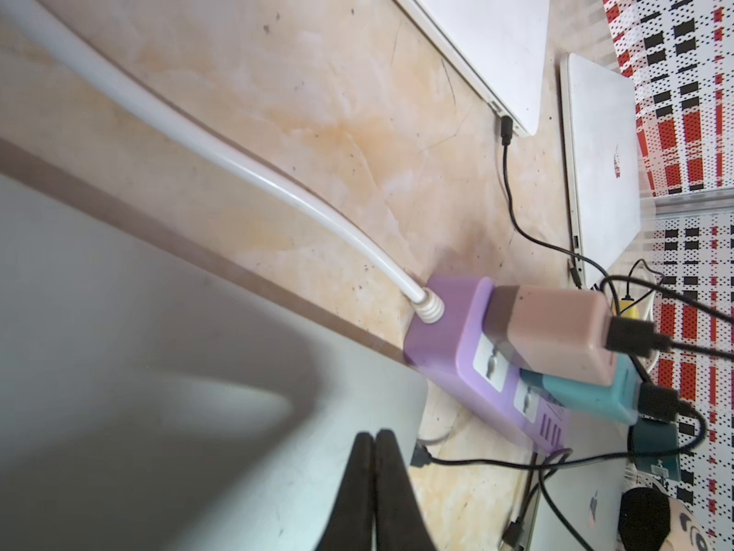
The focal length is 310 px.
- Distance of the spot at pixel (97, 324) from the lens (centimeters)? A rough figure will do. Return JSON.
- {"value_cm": 7}
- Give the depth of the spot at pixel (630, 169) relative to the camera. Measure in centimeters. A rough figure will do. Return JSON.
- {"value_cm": 43}
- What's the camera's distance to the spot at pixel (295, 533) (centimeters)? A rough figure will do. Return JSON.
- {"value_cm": 10}
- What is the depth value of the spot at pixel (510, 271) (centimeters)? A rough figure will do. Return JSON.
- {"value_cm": 23}
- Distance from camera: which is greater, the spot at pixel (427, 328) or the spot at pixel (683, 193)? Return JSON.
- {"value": "spot at pixel (683, 193)"}
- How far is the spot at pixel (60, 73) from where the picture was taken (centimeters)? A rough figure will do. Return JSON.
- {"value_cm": 7}
